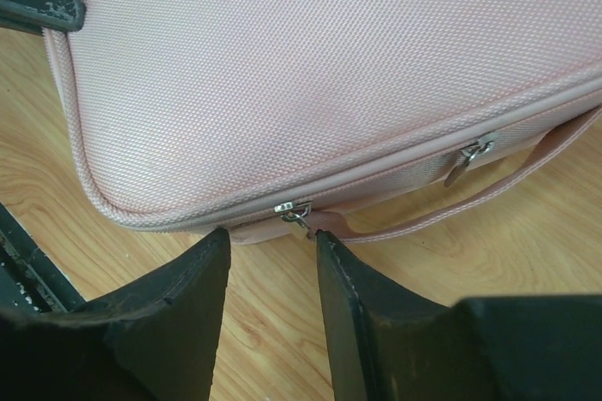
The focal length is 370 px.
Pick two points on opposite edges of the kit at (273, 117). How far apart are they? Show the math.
Physical size ≈ 20.7 cm
Endpoints: (67, 117), (599, 117)
Size in pixels = 599 - 67 = 532 px
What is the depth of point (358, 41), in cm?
12.4
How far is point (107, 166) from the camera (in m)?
0.134
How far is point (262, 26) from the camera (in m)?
0.134
